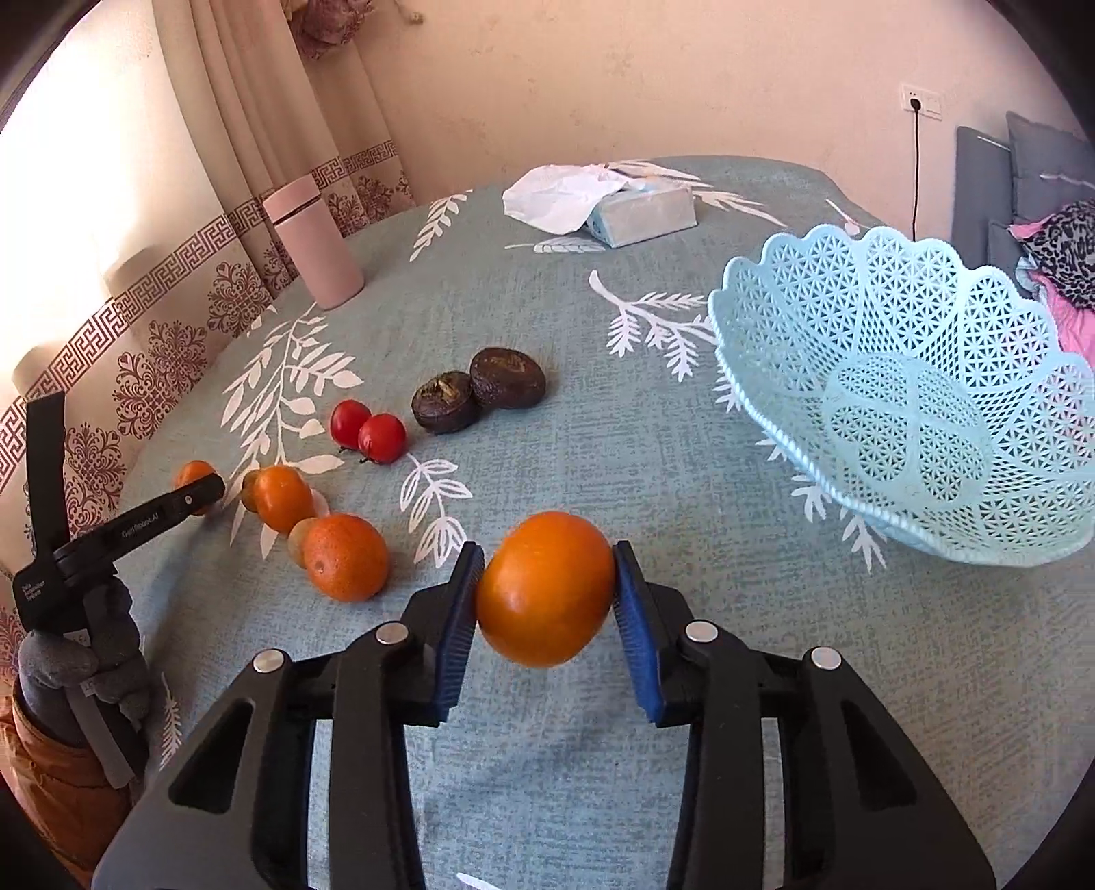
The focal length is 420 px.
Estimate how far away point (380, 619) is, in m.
0.160
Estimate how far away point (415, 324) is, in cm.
32.3
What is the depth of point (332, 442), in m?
0.253
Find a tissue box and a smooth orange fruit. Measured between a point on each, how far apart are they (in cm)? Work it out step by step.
Tissue box: pixel (642, 216), depth ≈ 31.0 cm
Smooth orange fruit: pixel (545, 615), depth ≈ 9.2 cm
Gap across the image ≈ 24.9 cm
Depth gap = 31.0 − 9.2 = 21.8 cm
Straight-line distance = √(gap across the image² + depth gap²) = √(24.9² + 21.8²) = 33.1 cm
